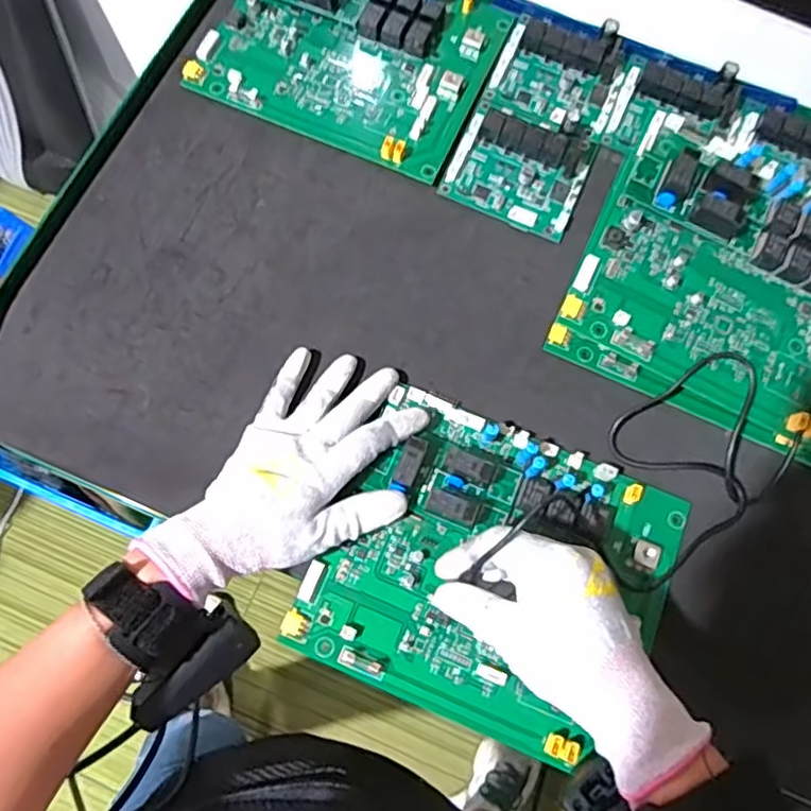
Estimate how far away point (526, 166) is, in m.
0.465
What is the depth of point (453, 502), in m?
0.366
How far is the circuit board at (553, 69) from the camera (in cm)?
49.3
